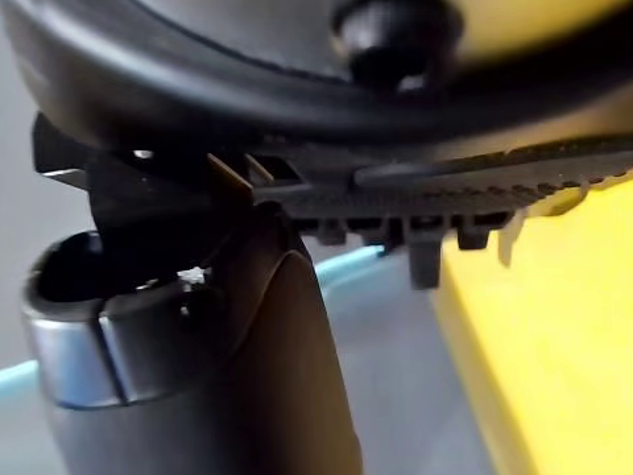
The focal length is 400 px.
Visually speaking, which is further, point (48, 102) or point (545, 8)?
point (48, 102)

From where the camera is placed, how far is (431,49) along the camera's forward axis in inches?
2.01

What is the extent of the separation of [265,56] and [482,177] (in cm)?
4.0

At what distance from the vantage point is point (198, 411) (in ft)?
0.175

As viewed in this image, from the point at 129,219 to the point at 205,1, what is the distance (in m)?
0.036

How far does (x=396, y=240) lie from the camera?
106 millimetres

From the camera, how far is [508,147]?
58 mm

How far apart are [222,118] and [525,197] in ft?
0.192

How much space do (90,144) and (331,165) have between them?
0.138 feet

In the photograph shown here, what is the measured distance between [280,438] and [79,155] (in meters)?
0.061

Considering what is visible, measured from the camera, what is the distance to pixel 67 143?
0.254ft

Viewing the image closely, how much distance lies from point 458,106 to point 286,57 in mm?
24

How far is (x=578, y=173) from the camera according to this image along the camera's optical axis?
67 mm

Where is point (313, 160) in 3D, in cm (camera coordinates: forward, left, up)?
(6.4, 0.0, 1.2)

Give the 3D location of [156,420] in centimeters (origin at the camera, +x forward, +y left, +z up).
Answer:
(5.2, 2.1, -2.4)

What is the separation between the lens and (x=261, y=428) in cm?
5.9

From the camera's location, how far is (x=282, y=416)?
2.48 inches

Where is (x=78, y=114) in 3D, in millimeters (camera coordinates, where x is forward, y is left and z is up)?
(67, 36, 19)

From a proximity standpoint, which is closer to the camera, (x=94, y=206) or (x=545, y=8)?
(x=545, y=8)

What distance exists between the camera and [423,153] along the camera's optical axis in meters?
0.060
